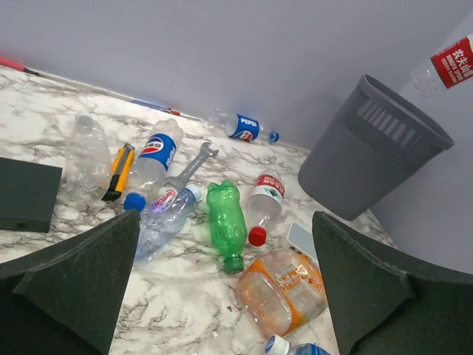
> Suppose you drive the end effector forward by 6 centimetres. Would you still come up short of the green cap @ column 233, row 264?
yes
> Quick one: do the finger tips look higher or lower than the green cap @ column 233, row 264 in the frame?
In the frame, the finger tips appear higher than the green cap @ column 233, row 264.
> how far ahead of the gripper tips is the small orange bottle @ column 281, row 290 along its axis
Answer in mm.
It's 71 millimetres.
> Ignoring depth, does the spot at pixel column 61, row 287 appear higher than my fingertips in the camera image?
No.
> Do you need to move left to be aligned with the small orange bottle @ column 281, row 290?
no
